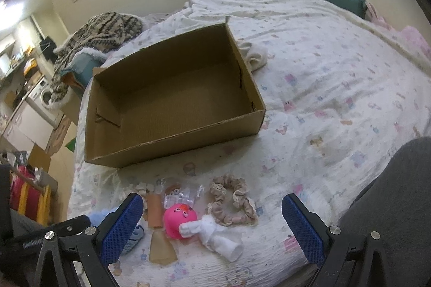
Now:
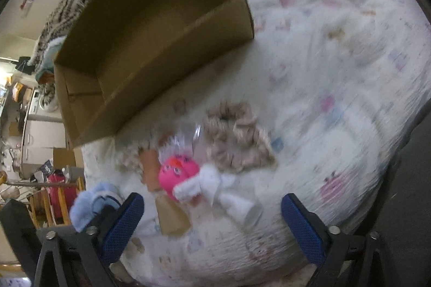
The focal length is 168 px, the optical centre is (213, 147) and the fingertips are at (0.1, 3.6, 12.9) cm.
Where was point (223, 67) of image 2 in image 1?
[232, 150]
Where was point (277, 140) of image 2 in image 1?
[259, 208]
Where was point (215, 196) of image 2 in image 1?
[211, 236]
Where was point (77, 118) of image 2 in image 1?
[96, 139]
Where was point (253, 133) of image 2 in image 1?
[244, 200]
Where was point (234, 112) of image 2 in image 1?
[234, 185]
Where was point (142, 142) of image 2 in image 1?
[149, 186]
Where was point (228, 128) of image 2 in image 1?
[226, 195]
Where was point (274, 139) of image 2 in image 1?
[257, 207]
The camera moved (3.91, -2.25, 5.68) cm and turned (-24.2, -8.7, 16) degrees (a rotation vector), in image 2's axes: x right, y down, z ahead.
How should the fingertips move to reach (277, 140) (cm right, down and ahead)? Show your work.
In image 1: (259, 208)
Lens distortion: too large to triangulate
Depth by eye ≈ 13.1 cm
Right of the camera ≈ 5.3 cm
Down from the camera ≈ -0.6 cm
Offset = (right, down, depth) − fingertips = (5.3, -0.6, 13.1) − (0.1, 3.6, 12.9) = (5.2, -4.2, 0.2) cm
Between the fingers? no
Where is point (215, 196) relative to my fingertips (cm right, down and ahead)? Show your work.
In image 1: (211, 236)
Lens distortion: too large to triangulate
Depth by eye ≈ 12.9 cm
Right of the camera = (x − centre x) × depth / focal length = (215 − 213) × 12.9 / 168 = 0.2 cm
Down from the camera = (y − centre y) × depth / focal length = (196 − 147) × 12.9 / 168 = 3.8 cm
Offset = (right, down, depth) − fingertips = (0.2, 3.8, 12.9) − (0.1, 3.6, 12.9) = (0.1, 0.2, 0.0) cm
Between the fingers? yes
